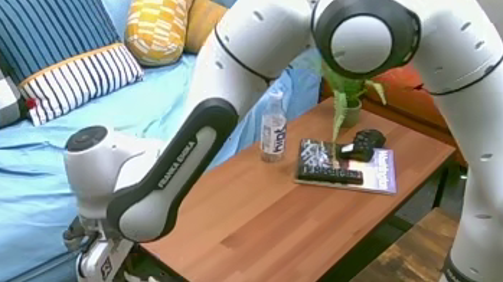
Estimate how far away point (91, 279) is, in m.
0.911
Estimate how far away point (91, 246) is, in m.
0.912
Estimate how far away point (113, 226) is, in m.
0.923
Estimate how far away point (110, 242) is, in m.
0.943
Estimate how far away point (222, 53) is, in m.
0.760
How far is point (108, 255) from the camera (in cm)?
94.9
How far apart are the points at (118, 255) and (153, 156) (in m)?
0.213
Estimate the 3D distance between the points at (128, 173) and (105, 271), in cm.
19.4
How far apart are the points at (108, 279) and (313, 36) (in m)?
0.514
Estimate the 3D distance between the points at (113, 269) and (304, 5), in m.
0.533
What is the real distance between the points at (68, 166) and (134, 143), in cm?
10.5
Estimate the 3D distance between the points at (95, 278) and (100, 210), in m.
0.109
